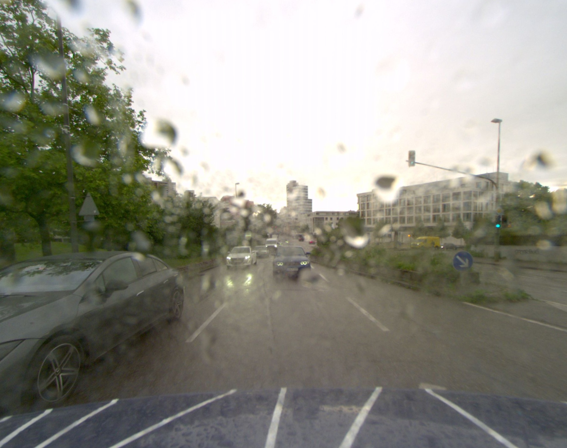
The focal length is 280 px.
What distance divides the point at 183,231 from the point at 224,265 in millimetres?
4416

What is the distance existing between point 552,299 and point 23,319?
35.0ft

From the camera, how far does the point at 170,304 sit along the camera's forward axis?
5561 mm

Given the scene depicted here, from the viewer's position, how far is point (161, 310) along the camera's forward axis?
4988 mm

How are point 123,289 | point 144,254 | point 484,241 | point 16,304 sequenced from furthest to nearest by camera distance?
point 484,241 > point 144,254 > point 123,289 > point 16,304

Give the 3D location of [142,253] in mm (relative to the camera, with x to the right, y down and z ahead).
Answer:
(-9033, 1923, 17970)

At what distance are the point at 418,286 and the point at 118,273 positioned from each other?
8264 mm

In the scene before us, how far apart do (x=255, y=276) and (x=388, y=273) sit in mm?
6599

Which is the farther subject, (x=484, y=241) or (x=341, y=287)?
(x=484, y=241)

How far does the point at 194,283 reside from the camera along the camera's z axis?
1219 cm

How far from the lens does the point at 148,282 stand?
191 inches

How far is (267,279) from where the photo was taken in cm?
1287

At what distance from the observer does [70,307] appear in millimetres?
3155

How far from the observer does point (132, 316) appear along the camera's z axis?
4.10 meters

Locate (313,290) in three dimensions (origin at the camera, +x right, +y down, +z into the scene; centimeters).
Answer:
(105, 232, 962)

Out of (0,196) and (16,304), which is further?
(0,196)

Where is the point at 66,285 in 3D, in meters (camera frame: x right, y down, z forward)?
(-3.90, 1.11, 5.01)

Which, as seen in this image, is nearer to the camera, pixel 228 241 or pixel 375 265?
pixel 375 265

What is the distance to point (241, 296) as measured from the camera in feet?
29.2

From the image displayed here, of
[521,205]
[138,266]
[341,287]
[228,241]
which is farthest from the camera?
[521,205]

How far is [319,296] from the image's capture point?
8.42m

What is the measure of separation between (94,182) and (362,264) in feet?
38.8

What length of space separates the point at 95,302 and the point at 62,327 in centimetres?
60
